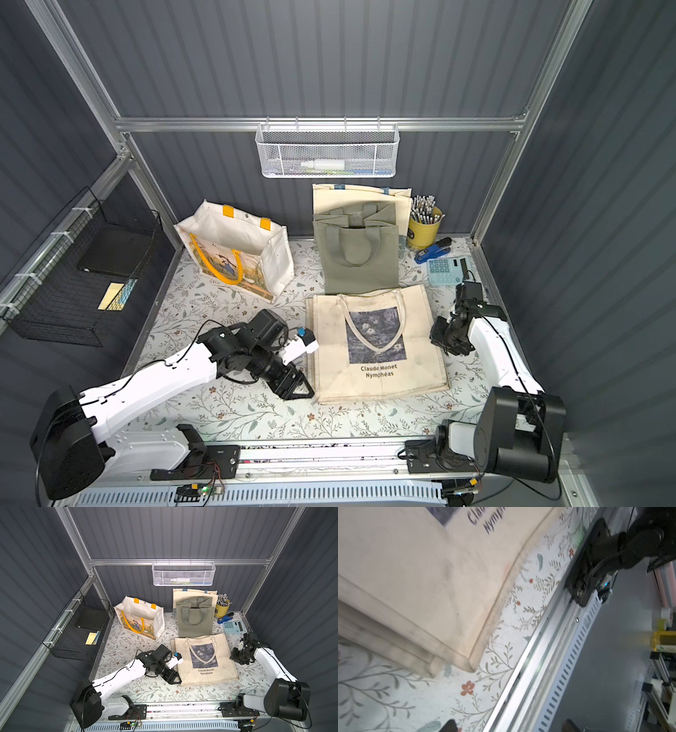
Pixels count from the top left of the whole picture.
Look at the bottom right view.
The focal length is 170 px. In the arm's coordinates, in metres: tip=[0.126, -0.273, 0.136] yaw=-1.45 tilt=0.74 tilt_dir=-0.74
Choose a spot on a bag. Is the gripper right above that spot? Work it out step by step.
Bag: at (387, 563)
Going straight down, the gripper lands at: (449, 678)
Error right in the image ≈ -0.057 m
Error up in the image ≈ 0.100 m
Image right, in the arm's axes = (cos(yaw), sin(yaw)) = (cos(-1.45), sin(-1.45)) = (0.121, -0.993)
Image up, in the arm's axes = (-sin(yaw), cos(yaw)) = (0.993, 0.121)
Move = error right × image right + error up × image up = -0.057 × (0.121, -0.993) + 0.100 × (0.993, 0.121) = (0.092, 0.069) m
Target = tip + move = (0.126, -0.273) + (0.092, 0.069) = (0.218, -0.204) m
Length of the move = √(0.092² + 0.069²) = 0.115 m
Lined up (within 0.02 m)? 0.115 ≥ 0.02, so no
